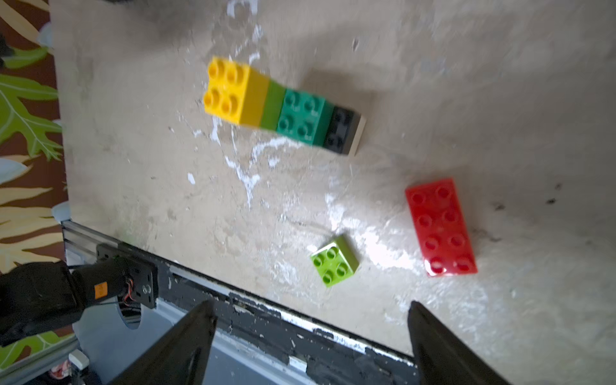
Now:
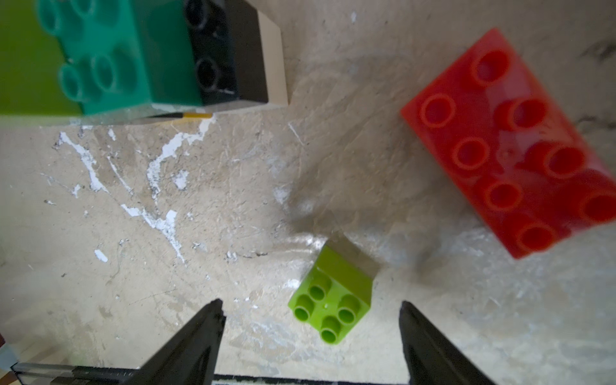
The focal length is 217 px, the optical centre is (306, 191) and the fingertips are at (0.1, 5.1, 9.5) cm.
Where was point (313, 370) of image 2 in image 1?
[300, 305]
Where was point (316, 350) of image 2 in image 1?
[308, 293]
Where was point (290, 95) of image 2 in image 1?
[356, 152]
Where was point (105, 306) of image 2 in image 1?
[174, 211]
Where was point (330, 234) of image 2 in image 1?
[346, 230]
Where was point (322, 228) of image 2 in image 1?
[343, 225]
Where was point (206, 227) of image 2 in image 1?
[275, 194]
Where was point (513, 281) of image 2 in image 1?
[428, 293]
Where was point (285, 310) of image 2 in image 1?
[301, 262]
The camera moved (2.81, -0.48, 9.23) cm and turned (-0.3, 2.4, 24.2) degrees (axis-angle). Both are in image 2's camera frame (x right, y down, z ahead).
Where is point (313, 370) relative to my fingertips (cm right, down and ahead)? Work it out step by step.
In image 1: (300, 305)
Lens distortion: small
With the camera's turn undone = (300, 305) rotated by (0.3, -2.4, -24.2) degrees = (338, 298)
Disparity in y = 298 - 370 = -72 px
Pixels from centre = 298 - 191 = 107 px
Depth = (focal length · move down - pixels from centre · move ahead) / disparity = (217 · (-0.48) - 107 · 9.23) / (-72) = (-104.16 - 987.61) / (-72) = -1091.77 / (-72) = 15.2 cm
Right of the camera ≈ 0.5 cm
Down from the camera ≈ 11.7 cm
From the fingertips = (right, down, depth) - fingertips = (0.5, 11.7, 15.2) - (0.1, 5.1, 9.5) = (0.4, 6.6, 5.7) cm
Is that point where the fingertips would close? no
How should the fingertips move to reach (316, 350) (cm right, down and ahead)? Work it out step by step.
In image 1: (308, 293)
Lens distortion: small
With the camera's turn undone = (308, 293) rotated by (0.3, -2.4, -24.2) degrees = (340, 283)
Disparity in y = 283 - 350 = -67 px
Pixels from centre = 283 - 191 = 92 px
Depth = (focal length · move down - pixels from centre · move ahead) / disparity = (217 · (-0.48) - 92 · 9.23) / (-67) = (-104.16 - 849.16) / (-67) = -953.32 / (-67) = 14.2 cm
Right of the camera ≈ 0.6 cm
Down from the camera ≈ 9.7 cm
From the fingertips = (right, down, depth) - fingertips = (0.6, 9.7, 14.2) - (0.1, 5.1, 9.5) = (0.5, 4.6, 4.7) cm
Is that point where the fingertips would close? no
